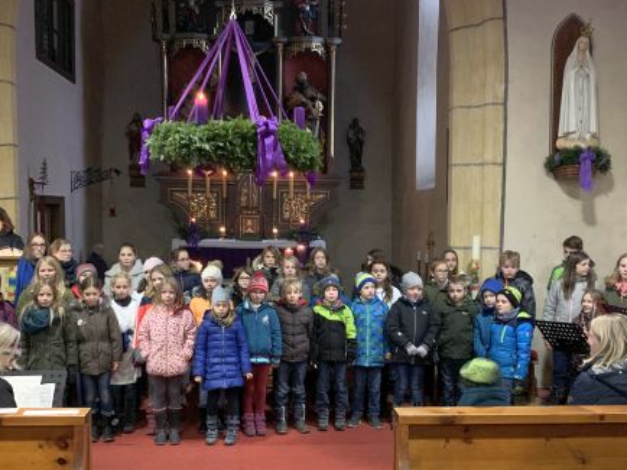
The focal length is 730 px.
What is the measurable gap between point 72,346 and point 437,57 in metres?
7.36

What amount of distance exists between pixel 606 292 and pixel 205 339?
3447mm

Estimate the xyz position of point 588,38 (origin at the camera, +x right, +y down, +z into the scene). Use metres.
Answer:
(2.89, -2.06, 7.84)

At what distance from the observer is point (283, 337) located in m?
5.69

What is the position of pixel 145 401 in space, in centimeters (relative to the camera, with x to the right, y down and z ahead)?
(-152, 150, 649)

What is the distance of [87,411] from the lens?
9.46 ft

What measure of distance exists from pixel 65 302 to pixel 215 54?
109 inches

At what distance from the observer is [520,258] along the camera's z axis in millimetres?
7948

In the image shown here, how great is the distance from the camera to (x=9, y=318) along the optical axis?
17.3ft

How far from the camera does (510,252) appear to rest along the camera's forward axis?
6925 mm

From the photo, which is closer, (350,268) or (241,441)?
(241,441)

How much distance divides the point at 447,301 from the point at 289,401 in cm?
164

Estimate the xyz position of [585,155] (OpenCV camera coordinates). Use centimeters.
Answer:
(282, -82, 768)

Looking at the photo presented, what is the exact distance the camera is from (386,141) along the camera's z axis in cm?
1368

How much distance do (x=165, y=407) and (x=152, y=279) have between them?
0.98 metres

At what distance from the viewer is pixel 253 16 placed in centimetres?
1221

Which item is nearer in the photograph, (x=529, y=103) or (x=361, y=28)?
(x=529, y=103)

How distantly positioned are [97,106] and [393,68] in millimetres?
5364

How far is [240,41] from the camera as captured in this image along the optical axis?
681cm

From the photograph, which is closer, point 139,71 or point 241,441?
point 241,441

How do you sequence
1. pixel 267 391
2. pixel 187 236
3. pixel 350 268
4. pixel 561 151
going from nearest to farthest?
pixel 267 391 → pixel 561 151 → pixel 187 236 → pixel 350 268

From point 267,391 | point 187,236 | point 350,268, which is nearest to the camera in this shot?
point 267,391

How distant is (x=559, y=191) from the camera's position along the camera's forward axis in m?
8.00
